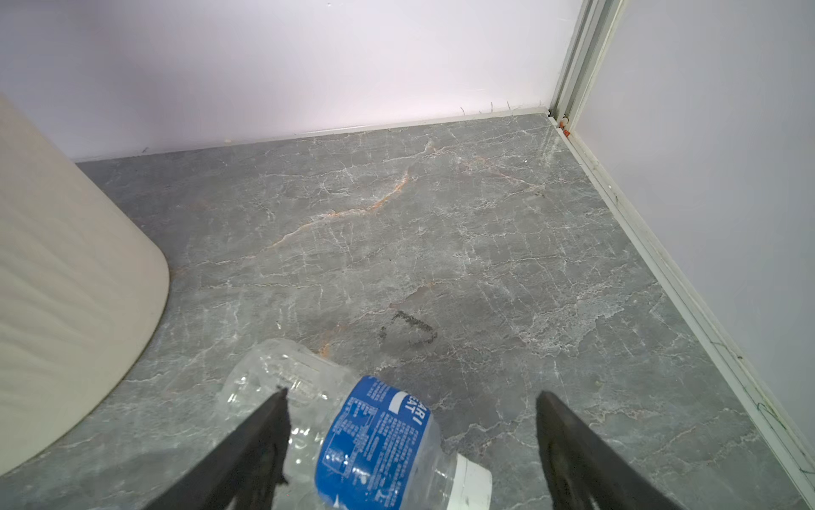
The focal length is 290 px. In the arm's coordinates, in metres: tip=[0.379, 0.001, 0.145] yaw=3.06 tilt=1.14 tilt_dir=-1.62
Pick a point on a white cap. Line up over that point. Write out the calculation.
White cap: at (471, 493)
Going straight down, the gripper lands at: (419, 440)
Error right in the image: about 0.025 m
Error up in the image: about -0.021 m
Image right, in the arm's axes = (cos(yaw), sin(yaw)) = (cos(3.06), sin(3.06)) = (-0.997, 0.082)
Image up, in the arm's axes = (-sin(yaw), cos(yaw)) = (-0.082, -0.997)
Move = error right * image right + error up * image up = 0.025 * (-0.997, 0.082) + (-0.021) * (-0.082, -0.997) = (-0.023, 0.023) m
Goal = tip + move = (0.379, 0.001) + (-0.023, 0.023) = (0.356, 0.024) m
Length of the move = sqrt((-0.023)^2 + 0.023^2) = 0.033 m
Already lined up (within 0.02 m)? 0.033 >= 0.02, so no
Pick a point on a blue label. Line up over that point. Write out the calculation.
Blue label: at (369, 450)
Going straight down, the gripper lands at: (419, 440)
Error right in the image: about -0.027 m
Error up in the image: about -0.005 m
Image right, in the arm's axes = (cos(yaw), sin(yaw)) = (cos(3.06), sin(3.06)) = (-0.997, 0.082)
Image up, in the arm's axes = (-sin(yaw), cos(yaw)) = (-0.082, -0.997)
Move = error right * image right + error up * image up = -0.027 * (-0.997, 0.082) + (-0.005) * (-0.082, -0.997) = (0.027, 0.003) m
Goal = tip + move = (0.379, 0.001) + (0.027, 0.003) = (0.406, 0.004) m
Length of the move = sqrt(0.027^2 + 0.003^2) = 0.027 m
Already lined up (within 0.02 m)? 0.027 >= 0.02, so no
